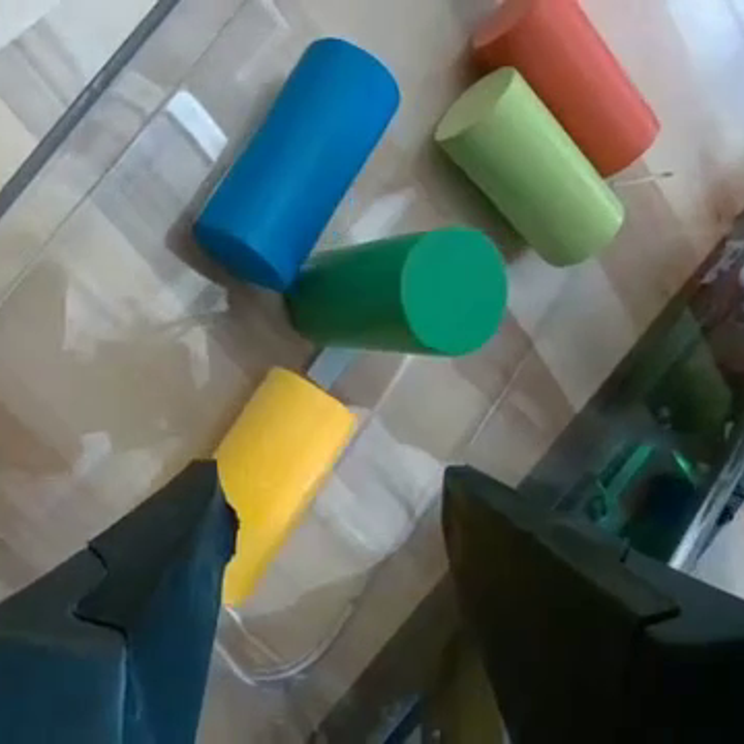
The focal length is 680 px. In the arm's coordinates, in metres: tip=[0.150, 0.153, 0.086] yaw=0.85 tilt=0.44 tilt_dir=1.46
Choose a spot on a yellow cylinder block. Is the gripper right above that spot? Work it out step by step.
Yellow cylinder block: at (282, 445)
Where the gripper would land: (197, 405)
Offset right in the picture ≈ 0.016 m
Offset up in the picture ≈ -0.007 m
Picture right, in the arm's axes = (cos(yaw), sin(yaw)) = (cos(0.85), sin(0.85)) = (0.660, 0.751)
Picture up, in the arm's axes = (-sin(yaw), cos(yaw)) = (-0.751, 0.660)
Move = offset right × picture right + offset up × picture up = 0.016 × (0.660, 0.751) + (-0.007) × (-0.751, 0.660) = (0.016, 0.007) m
Target = tip + move = (0.150, 0.153) + (0.016, 0.007) = (0.166, 0.160) m
Distance to move = √(0.016² + 0.007²) = 0.017 m
Lined up (within 0.02 m)? 0.017 < 0.02, so yes
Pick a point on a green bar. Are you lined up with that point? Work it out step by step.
Green bar: at (401, 292)
Where the gripper would land: (197, 405)
Offset right in the picture ≈ 0.029 m
Offset up in the picture ≈ 0.032 m
Picture right, in the arm's axes = (cos(yaw), sin(yaw)) = (cos(0.85), sin(0.85)) = (0.660, 0.751)
Picture up, in the arm's axes = (-sin(yaw), cos(yaw)) = (-0.751, 0.660)
Move = offset right × picture right + offset up × picture up = 0.029 × (0.660, 0.751) + 0.032 × (-0.751, 0.660) = (-0.005, 0.043) m
Target = tip + move = (0.150, 0.153) + (-0.005, 0.043) = (0.145, 0.196) m
Distance to move = √((-0.005)² + 0.043²) = 0.043 m
Lined up (within 0.02 m)? 0.043 ≥ 0.02, so no
